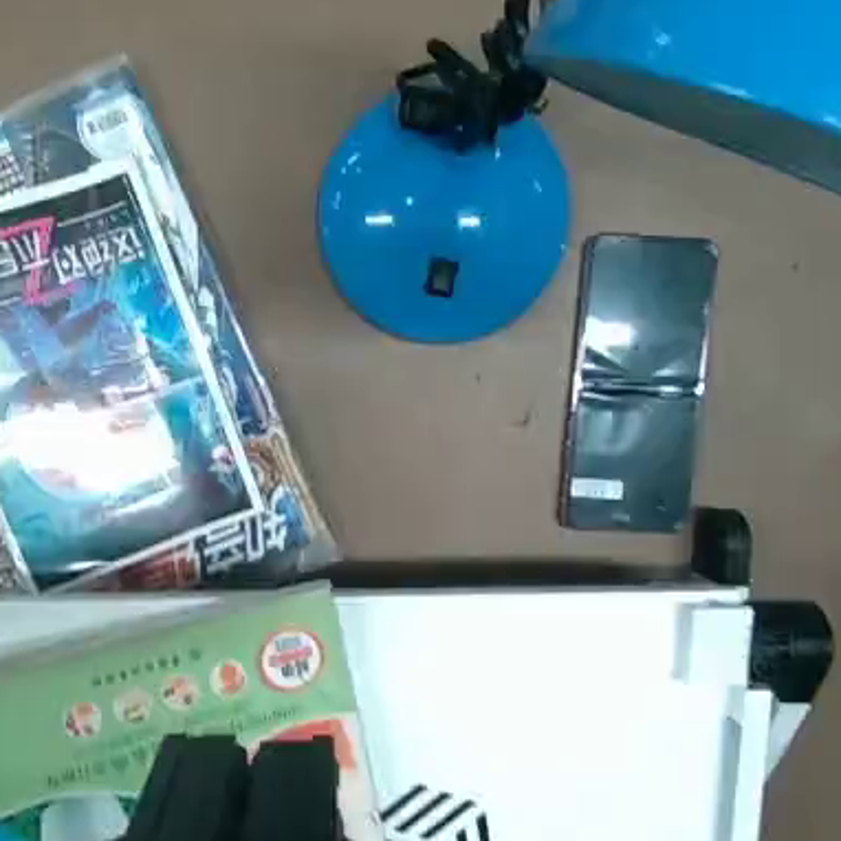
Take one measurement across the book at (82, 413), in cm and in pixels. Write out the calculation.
Physical size ~ 20.7 cm
Endpoints: (0, 198), (139, 560)
Size in pixels = sqrt((139 - 0)**2 + (560 - 198)**2) = 388 px
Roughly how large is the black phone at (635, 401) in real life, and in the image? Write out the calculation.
Physical size ~ 16.7 cm
Endpoints: (623, 528), (652, 237)
Size in pixels = sqrt((652 - 623)**2 + (528 - 237)**2) = 292 px
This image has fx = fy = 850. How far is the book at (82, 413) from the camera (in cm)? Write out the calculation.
Distance = focal length * physical size / size in pixels = 850 * 20.7 / 388 = 45.3 cm
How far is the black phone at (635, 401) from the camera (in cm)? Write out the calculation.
Distance = focal length * physical size / size in pixels = 850 * 16.7 / 292 = 48.6 cm
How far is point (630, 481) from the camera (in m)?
0.497
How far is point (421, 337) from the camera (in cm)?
48.3
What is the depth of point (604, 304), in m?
0.484
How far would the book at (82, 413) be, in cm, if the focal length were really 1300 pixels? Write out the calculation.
Distance = focal length * physical size / size in pixels = 1300 * 20.7 / 388 = 69.4 cm
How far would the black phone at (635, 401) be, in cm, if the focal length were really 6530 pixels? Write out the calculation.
Distance = focal length * physical size / size in pixels = 6530 * 16.7 / 292 = 373.5 cm
